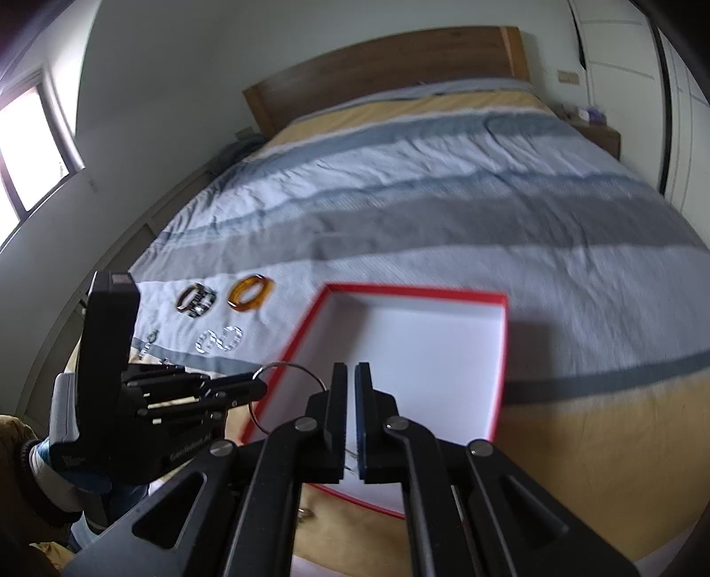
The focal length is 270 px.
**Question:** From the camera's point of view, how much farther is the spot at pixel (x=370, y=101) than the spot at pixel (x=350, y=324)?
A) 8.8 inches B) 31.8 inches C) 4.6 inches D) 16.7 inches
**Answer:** B)

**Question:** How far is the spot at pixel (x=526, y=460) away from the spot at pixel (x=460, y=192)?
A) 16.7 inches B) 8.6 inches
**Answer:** A)

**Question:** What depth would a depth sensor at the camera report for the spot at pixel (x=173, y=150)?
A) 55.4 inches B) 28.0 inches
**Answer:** A)

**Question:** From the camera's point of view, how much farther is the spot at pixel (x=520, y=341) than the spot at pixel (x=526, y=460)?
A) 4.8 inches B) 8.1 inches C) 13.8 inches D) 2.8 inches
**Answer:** D)

